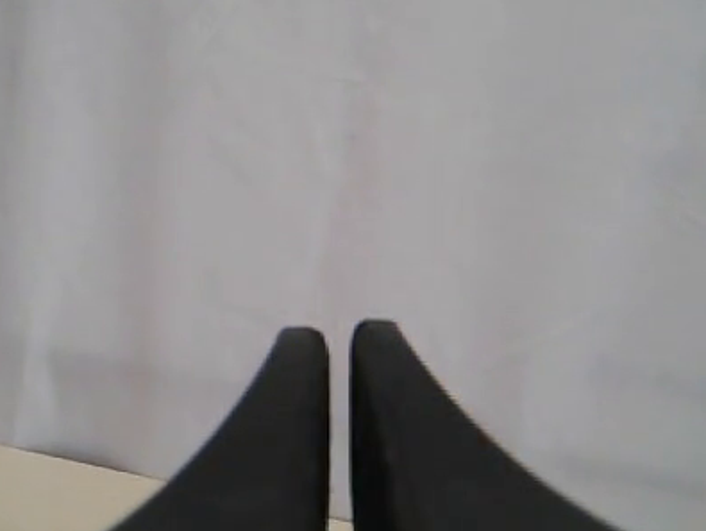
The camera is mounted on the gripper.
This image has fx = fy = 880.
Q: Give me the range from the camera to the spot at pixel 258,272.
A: 83.9 cm.
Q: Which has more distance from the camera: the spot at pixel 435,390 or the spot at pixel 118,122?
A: The spot at pixel 118,122.
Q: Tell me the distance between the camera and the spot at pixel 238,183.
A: 81.5 cm.
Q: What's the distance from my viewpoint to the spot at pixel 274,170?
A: 80.7 cm.
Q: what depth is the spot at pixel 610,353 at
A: 82.2 cm.
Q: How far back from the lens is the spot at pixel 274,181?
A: 81.0 cm.
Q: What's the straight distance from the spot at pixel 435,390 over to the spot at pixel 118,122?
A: 76.2 cm.
